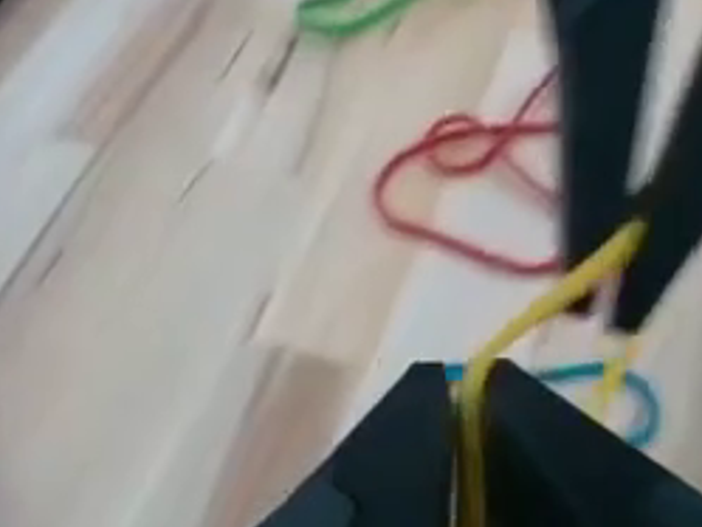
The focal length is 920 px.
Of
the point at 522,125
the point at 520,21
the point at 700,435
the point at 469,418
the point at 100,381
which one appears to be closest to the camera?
the point at 469,418

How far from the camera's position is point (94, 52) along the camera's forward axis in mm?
373

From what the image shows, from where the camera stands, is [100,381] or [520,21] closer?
[100,381]

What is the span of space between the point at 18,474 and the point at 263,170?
125 mm

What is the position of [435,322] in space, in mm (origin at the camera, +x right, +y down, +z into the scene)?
(25, 17, 269)

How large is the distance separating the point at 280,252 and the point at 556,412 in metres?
0.212

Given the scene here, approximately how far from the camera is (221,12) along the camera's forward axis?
1.224ft

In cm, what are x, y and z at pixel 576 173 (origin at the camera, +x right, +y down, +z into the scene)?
(2.8, -1.1, 11.3)

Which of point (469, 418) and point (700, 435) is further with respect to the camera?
point (700, 435)

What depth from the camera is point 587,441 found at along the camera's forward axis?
8.2 cm

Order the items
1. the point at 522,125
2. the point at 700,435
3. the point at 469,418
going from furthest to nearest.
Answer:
the point at 522,125 > the point at 700,435 > the point at 469,418

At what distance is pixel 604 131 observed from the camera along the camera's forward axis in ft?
0.366

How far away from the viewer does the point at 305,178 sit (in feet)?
1.023

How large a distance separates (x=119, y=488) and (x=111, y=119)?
15.0cm

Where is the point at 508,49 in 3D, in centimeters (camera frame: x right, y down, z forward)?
(5.8, -7.8, 33.0)

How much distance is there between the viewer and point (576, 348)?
256mm

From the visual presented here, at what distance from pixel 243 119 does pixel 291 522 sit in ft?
0.911

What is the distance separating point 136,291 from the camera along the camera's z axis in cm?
29.8

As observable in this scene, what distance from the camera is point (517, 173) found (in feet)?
0.965

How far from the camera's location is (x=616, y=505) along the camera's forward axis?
69 millimetres

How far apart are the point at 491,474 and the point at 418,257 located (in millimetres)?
193

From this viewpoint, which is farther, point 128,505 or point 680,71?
point 680,71

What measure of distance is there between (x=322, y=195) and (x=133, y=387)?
8.7 cm
